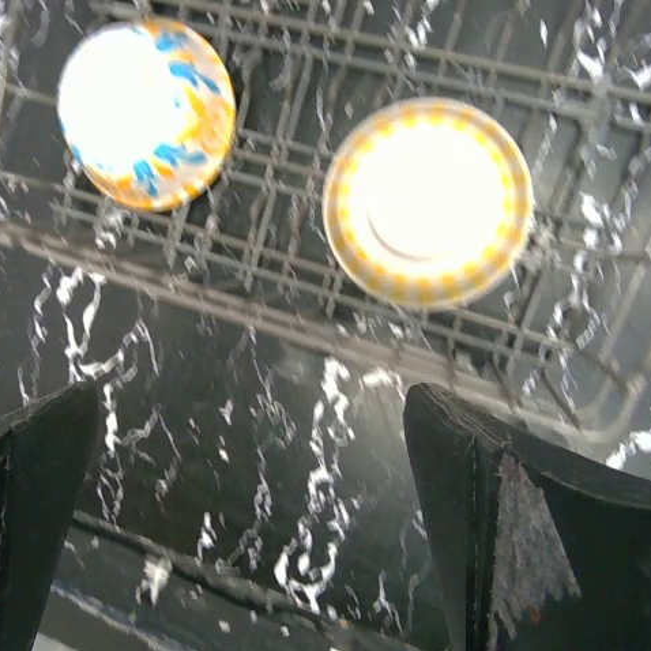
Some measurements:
Q1. What's the camera's distance to the orange-blue floral bowl located at <147, 109>?
A1. 12.1 inches

Q2. How far left/right must the TCP travel to sit in line with the orange-blue floral bowl located at <147, 109>?
A2. left by 2.5 inches

